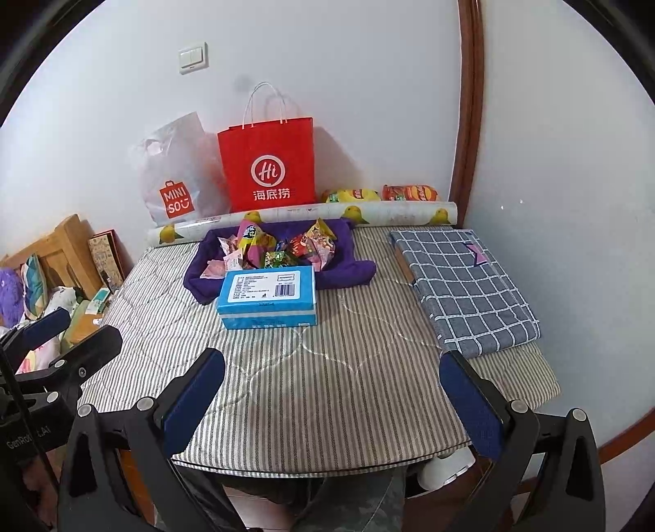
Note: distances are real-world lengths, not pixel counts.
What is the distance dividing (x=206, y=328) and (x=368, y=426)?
0.308 meters

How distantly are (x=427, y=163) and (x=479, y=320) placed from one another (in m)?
0.550

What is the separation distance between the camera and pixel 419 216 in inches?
24.50

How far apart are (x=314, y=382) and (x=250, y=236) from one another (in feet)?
1.050

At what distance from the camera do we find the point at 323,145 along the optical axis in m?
0.646

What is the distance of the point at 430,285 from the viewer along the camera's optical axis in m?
0.418

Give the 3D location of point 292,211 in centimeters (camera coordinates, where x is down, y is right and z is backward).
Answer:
(-16.2, -9.7, -59.0)

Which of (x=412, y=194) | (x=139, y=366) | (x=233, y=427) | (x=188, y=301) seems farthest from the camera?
(x=412, y=194)

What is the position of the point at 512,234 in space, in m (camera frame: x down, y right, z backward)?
(-0.119, 0.480, -0.542)

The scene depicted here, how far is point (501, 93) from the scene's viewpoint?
1.396ft

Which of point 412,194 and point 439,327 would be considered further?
point 412,194

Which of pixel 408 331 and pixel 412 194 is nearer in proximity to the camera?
pixel 408 331

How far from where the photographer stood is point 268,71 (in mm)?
482

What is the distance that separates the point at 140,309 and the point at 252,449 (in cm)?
38.8

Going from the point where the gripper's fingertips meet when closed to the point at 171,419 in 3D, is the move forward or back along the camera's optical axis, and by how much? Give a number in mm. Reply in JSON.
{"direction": "back", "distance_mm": 67}

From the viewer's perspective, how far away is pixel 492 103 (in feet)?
1.564

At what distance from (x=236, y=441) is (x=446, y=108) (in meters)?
0.923

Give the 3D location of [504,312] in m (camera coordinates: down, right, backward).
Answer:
(0.062, 0.313, -0.380)

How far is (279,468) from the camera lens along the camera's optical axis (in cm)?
23.4

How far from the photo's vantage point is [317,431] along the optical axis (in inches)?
10.78

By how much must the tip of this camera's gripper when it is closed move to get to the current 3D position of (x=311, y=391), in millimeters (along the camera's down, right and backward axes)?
(117, -30, -187)

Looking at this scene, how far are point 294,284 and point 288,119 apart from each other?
472 mm

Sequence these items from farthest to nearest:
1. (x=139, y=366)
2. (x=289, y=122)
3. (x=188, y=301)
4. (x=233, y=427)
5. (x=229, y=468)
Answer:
(x=289, y=122), (x=188, y=301), (x=139, y=366), (x=233, y=427), (x=229, y=468)

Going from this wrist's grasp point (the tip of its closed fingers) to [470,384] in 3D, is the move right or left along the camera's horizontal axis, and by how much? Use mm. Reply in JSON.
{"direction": "right", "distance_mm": 52}

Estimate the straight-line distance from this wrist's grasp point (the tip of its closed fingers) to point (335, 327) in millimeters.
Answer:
277

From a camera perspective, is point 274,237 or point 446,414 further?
point 274,237

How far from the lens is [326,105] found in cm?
57.1
